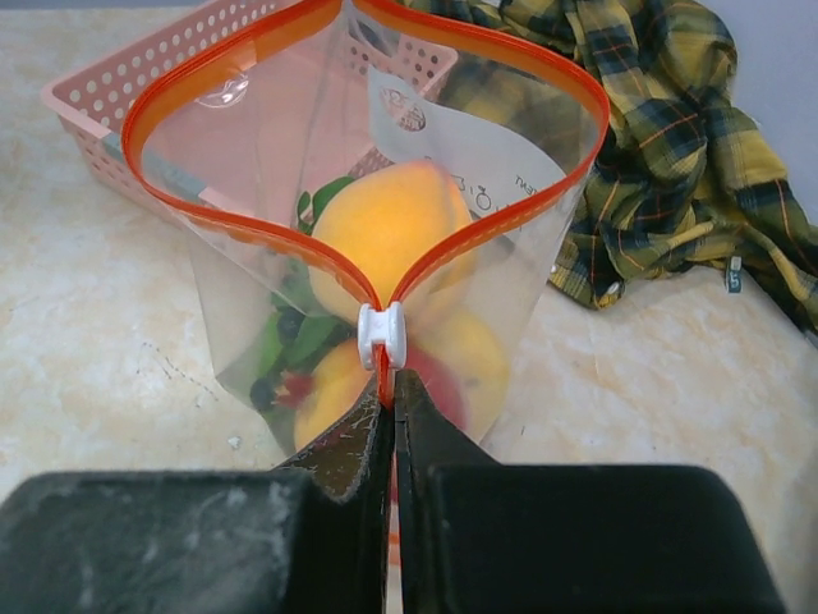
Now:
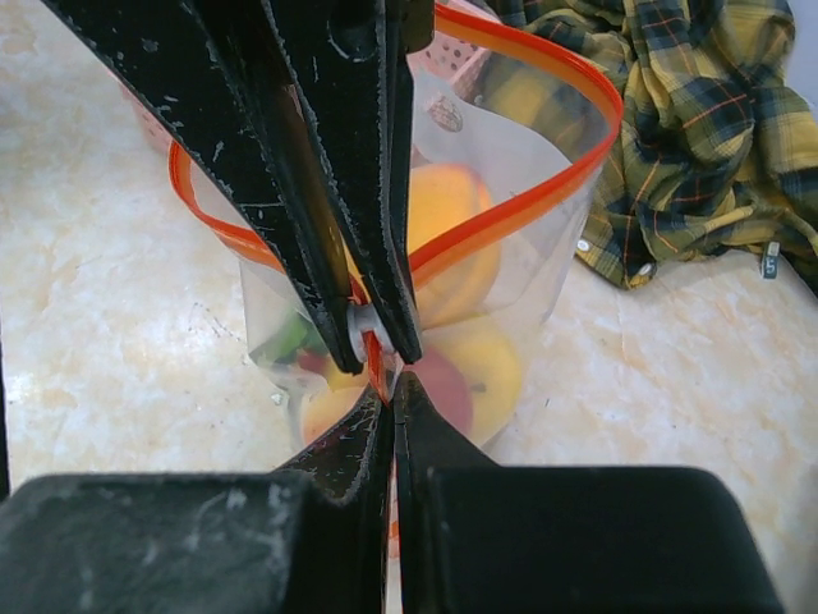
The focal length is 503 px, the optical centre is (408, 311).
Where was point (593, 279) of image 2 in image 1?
[562, 300]
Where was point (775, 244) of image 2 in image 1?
[737, 259]
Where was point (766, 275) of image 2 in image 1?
[731, 290]
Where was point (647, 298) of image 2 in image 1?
[617, 318]
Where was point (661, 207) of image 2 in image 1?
[624, 226]
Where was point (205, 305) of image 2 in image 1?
[154, 344]
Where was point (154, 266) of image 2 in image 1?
[98, 306]
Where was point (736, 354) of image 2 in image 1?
[710, 370]
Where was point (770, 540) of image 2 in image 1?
hidden
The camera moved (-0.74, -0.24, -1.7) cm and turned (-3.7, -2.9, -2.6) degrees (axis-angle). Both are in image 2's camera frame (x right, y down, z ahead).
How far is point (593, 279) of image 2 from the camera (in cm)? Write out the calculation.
In image 1: (562, 300)
Lens distortion: small
With the camera's turn undone = (562, 300) rotated by (3.7, 2.9, 2.6) degrees = (592, 275)
Disparity in y = 275 - 279 = -4 px, too small to triangulate
Depth ~ 45.9 cm
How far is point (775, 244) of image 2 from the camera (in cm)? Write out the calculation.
In image 1: (737, 259)
Lens distortion: small
With the camera's turn undone = (737, 259) rotated by (3.7, 2.9, 2.6) degrees = (780, 240)
Disparity in x = 780 - 775 = 5 px, too small to triangulate
Depth ~ 49.6 cm
